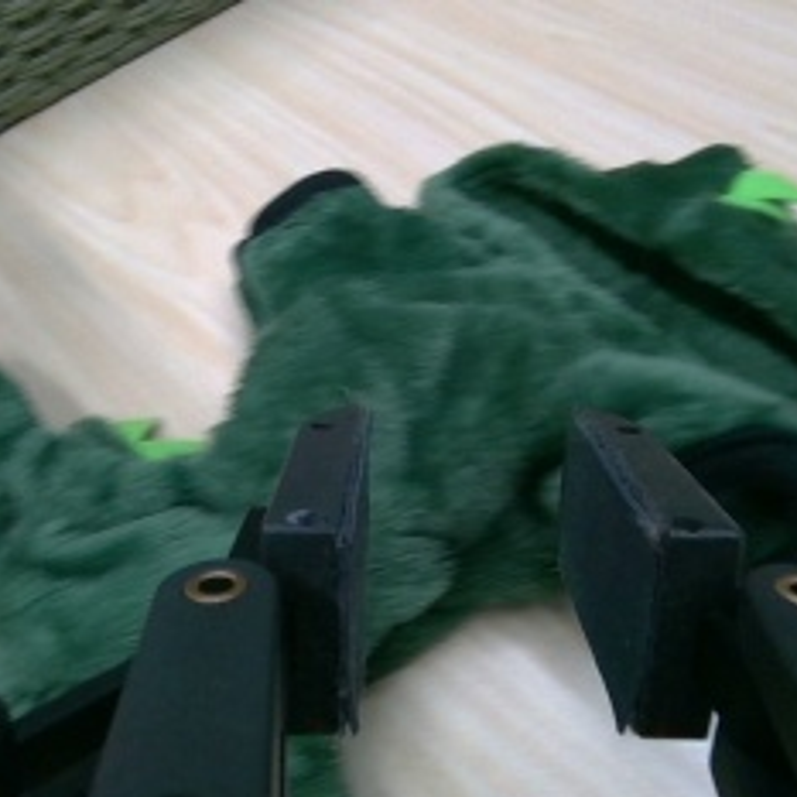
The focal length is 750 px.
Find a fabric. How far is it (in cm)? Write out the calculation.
Pixel: (572, 285)
Edges: (291, 190), (416, 655)
Size in pixels = sqrt((416 - 291)^2 + (655 - 190)^2) = 482 px
Actual size: about 13.0 cm
Distance from the camera = focal length * actual size / size in pixels = 750 * 13.0 / 482 = 20.2 cm
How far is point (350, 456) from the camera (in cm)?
8.7
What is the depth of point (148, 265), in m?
0.258
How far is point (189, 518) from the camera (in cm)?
17.2
